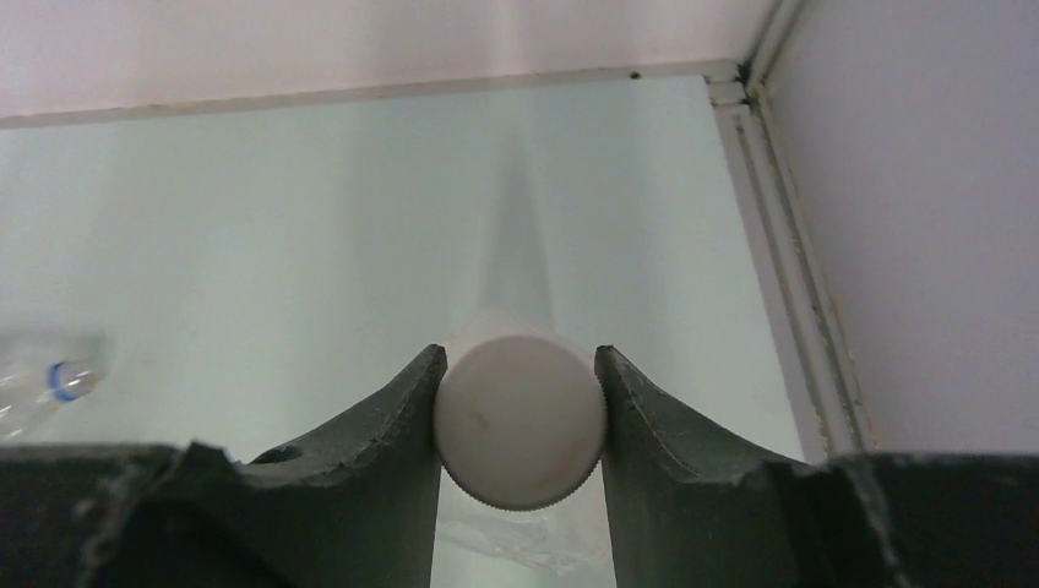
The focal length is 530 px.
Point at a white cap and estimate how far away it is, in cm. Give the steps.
Position in the image: (521, 403)
Edges: (436, 397), (604, 433)
Size in pixels = sqrt((604 - 436)**2 + (433 - 397)**2) = 172 px
True size ~ 3.8 cm
Distance from the camera = focal length * true size / size in pixels = 530 * 3.8 / 172 = 11.7 cm
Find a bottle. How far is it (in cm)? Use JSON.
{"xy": [37, 388], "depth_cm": 39.2}
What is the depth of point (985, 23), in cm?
30.3
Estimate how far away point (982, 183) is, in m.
0.313
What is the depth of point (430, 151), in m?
0.501
